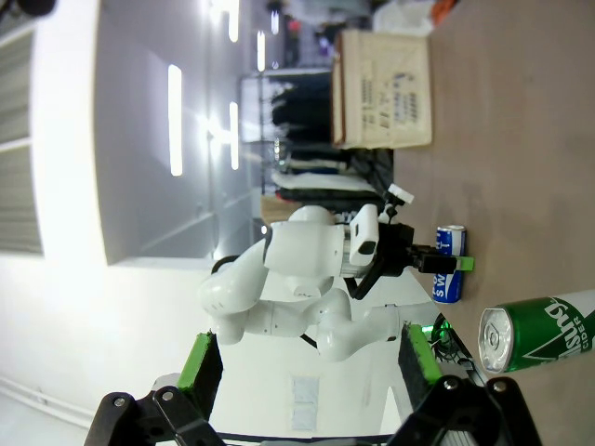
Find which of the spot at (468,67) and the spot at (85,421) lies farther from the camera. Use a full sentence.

Of the pair the spot at (468,67) and the spot at (85,421), the one farther out is the spot at (85,421).

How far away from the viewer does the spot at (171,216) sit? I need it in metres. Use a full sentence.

From the lens, the spot at (171,216) is about 2.82 metres away.

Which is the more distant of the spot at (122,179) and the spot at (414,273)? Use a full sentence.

Of the spot at (122,179) and the spot at (414,273), the more distant from the viewpoint is the spot at (122,179).

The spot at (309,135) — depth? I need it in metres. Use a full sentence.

The depth at the spot at (309,135) is 1.96 metres.

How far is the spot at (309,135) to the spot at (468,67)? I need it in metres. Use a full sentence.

Going straight from the spot at (309,135) to the spot at (468,67) covers 1.53 metres.

